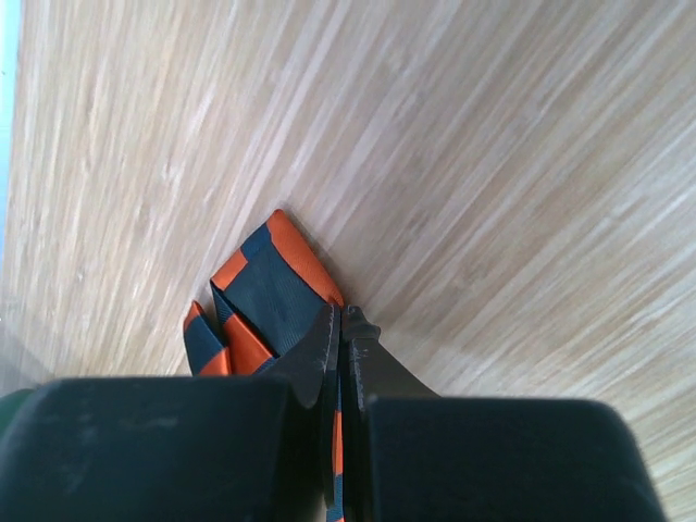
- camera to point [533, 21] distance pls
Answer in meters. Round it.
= 0.10
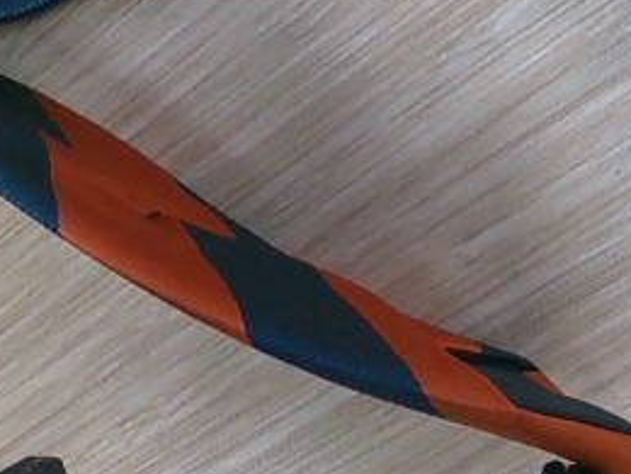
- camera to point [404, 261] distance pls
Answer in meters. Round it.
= 0.19
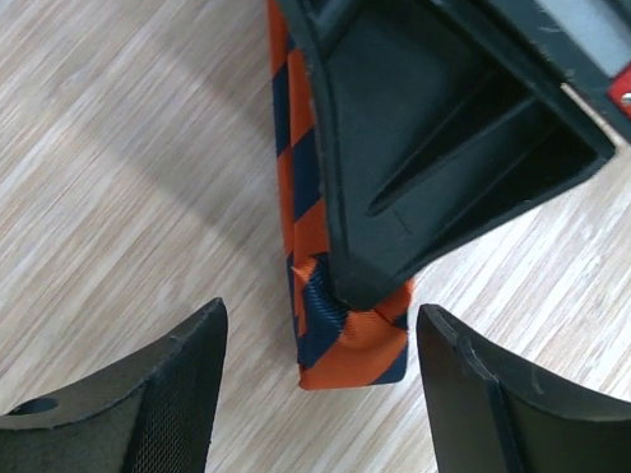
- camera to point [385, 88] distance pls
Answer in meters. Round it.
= 0.10
